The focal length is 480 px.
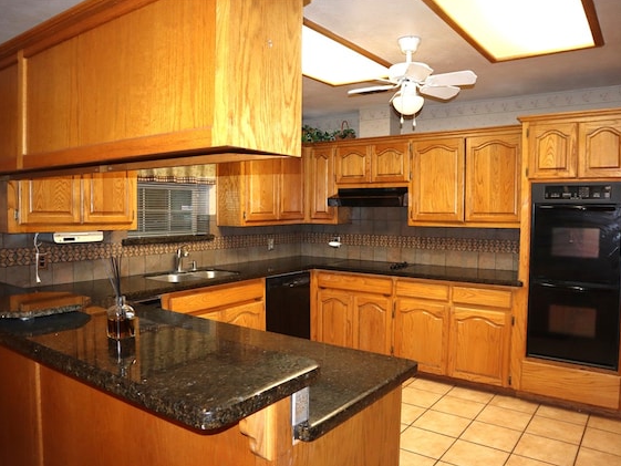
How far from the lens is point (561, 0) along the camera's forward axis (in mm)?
2472

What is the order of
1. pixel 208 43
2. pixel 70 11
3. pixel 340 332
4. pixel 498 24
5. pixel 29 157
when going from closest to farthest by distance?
pixel 208 43 → pixel 70 11 → pixel 29 157 → pixel 498 24 → pixel 340 332

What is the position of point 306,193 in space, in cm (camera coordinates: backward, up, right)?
(-499, 41, -5)

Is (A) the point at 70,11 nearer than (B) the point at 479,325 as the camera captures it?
Yes

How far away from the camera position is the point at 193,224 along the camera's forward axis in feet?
14.4

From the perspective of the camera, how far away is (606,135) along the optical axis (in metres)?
3.41

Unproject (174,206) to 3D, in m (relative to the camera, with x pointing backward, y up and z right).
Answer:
(-4.21, 0.23, -1.19)

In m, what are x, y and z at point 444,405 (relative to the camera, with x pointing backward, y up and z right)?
(-3.68, -1.30, 1.01)

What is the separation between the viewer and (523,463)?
286 cm

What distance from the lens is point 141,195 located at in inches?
155

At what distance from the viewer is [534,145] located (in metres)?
3.65

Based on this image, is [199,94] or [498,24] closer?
[199,94]

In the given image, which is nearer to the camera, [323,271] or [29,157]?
[29,157]

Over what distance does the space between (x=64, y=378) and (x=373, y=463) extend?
3.84 ft

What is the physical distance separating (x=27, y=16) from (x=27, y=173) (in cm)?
98

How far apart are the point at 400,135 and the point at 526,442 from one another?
2633mm

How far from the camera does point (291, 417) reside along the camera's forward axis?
123 cm

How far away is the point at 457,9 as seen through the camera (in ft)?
8.33

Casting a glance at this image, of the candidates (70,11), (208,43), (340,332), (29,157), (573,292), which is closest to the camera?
(208,43)

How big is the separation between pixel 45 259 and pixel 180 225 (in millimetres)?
1287

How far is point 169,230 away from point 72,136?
2.63 metres

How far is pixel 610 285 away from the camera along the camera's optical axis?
3.40 meters

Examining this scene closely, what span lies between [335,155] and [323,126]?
76 centimetres
